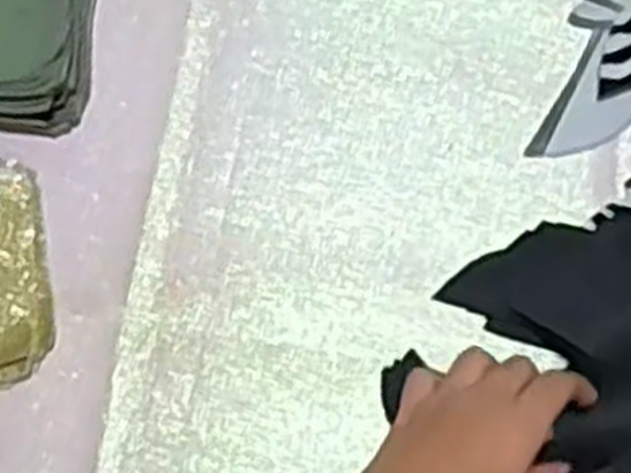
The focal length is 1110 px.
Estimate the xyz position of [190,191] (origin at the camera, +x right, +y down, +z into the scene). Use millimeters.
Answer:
(-72, -26, 636)

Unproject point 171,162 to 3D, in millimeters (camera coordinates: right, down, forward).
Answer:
(-84, -43, 643)

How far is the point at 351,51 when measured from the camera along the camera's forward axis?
672mm

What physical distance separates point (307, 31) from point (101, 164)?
15.0 centimetres

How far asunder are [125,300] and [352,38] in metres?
0.21

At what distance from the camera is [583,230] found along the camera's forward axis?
602 millimetres

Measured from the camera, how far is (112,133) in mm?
655

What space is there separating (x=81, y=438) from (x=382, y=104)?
0.26 m

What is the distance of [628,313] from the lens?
55.4 cm

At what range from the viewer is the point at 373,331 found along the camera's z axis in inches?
23.76

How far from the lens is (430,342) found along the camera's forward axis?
60.0 cm

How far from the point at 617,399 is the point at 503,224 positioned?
12.0cm

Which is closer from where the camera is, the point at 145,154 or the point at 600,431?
the point at 600,431

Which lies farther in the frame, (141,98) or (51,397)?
(141,98)

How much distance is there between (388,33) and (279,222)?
0.14 meters

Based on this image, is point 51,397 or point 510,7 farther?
point 510,7

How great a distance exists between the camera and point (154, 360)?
597mm

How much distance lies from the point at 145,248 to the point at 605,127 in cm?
27.2

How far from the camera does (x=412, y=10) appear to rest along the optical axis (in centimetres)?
68.2

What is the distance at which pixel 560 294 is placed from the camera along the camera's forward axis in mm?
577

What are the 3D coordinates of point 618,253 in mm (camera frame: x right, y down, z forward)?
(156, 9, 578)
